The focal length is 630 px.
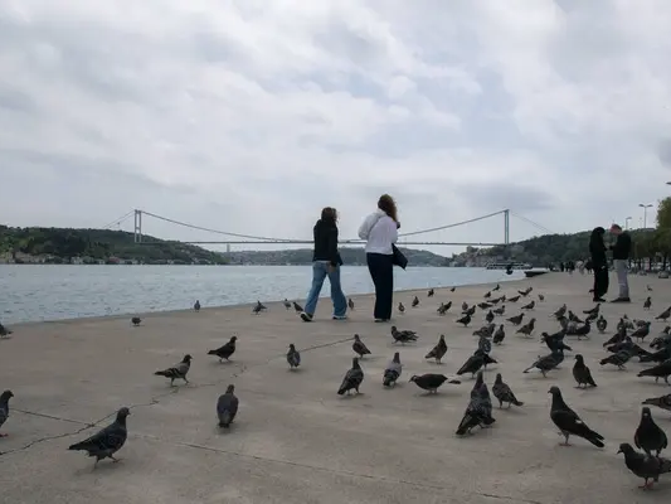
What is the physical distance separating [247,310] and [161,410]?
942cm

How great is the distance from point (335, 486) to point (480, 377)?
2126 mm

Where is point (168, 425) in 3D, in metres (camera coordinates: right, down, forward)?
(-1.05, 1.09, 3.95)

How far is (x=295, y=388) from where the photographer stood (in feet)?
16.5

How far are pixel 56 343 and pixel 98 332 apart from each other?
1.34m

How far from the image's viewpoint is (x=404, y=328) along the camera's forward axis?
964cm

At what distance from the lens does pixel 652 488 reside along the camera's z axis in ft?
9.39

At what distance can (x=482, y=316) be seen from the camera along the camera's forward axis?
39.9 feet

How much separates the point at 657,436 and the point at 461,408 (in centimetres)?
141

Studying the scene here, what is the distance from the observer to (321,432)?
12.2 ft

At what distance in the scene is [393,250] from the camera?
1047 cm

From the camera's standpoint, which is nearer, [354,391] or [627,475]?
[627,475]

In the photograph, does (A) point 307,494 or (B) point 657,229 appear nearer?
(A) point 307,494

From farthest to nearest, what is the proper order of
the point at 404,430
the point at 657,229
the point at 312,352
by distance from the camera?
the point at 657,229, the point at 312,352, the point at 404,430

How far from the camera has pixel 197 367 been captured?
240 inches

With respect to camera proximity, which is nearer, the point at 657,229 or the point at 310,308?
the point at 310,308

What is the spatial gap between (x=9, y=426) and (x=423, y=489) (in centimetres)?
263

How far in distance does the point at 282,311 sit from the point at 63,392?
9.03 m

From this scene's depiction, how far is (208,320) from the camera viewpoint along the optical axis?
36.0 feet

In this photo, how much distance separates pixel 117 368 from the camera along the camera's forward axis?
5.94 meters

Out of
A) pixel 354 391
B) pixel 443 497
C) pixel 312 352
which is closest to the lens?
pixel 443 497

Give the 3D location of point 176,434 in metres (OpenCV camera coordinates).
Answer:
(-0.95, 1.09, 3.75)

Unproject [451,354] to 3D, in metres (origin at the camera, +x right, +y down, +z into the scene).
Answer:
(1.28, 1.14, 6.94)
